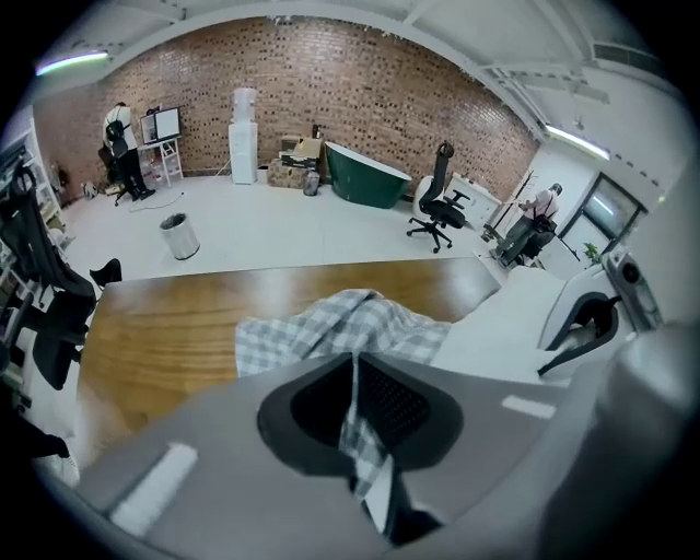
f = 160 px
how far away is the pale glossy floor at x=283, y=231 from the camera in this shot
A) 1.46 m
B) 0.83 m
A
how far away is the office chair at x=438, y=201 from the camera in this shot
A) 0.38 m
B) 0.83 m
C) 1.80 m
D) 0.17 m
C
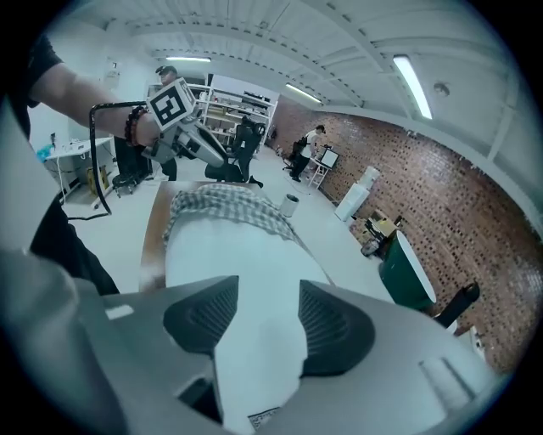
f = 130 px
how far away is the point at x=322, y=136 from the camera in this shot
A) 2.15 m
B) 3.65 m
B
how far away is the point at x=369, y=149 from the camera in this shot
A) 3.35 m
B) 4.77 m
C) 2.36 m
C
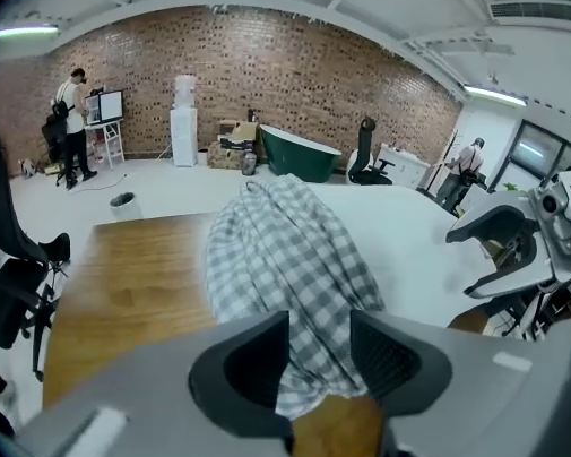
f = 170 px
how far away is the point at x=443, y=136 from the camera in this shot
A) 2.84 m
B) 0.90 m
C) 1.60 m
A
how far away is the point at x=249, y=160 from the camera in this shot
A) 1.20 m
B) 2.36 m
B
